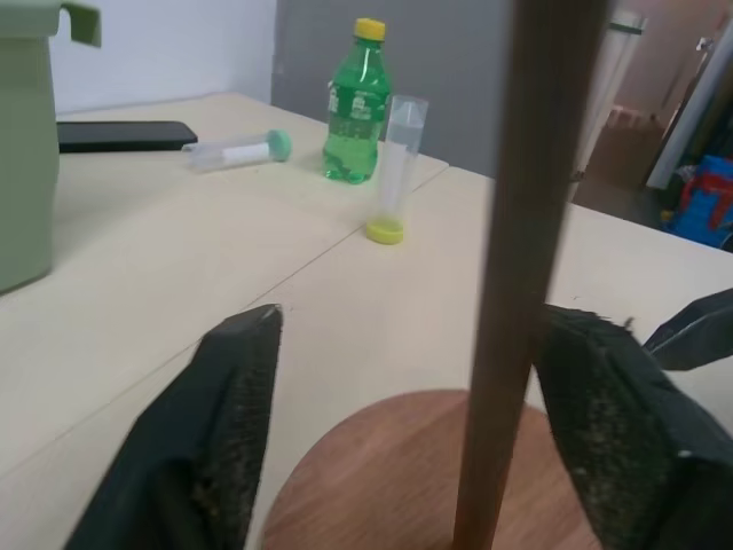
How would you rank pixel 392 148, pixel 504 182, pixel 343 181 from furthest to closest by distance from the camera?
pixel 343 181 > pixel 392 148 > pixel 504 182

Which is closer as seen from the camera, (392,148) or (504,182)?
(504,182)

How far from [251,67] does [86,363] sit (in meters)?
0.699

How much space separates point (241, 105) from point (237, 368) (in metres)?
0.722

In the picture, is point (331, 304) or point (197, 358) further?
point (331, 304)

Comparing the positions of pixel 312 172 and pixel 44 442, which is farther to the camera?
pixel 312 172

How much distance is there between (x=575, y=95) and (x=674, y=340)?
0.161 meters

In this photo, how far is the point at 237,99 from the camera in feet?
2.431

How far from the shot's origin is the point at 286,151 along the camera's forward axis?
1.705ft

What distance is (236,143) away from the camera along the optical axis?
508 millimetres

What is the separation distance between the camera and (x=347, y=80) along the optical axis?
45.5cm

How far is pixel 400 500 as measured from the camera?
18.0cm

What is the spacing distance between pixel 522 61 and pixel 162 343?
0.791ft

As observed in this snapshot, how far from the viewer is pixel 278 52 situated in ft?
2.703

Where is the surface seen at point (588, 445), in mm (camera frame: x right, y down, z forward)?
(36, 28, 74)

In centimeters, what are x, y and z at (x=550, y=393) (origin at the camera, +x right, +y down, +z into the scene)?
(3.4, 2.2, 8.5)

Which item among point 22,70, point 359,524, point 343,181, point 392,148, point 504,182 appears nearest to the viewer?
point 504,182

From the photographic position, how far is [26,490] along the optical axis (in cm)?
17.6

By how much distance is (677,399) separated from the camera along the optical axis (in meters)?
0.063

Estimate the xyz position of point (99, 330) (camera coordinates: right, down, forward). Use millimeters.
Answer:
(-149, 30, 252)

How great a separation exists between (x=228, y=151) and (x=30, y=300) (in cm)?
27.2

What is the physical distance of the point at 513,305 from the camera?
0.077 m

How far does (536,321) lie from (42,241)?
0.295m
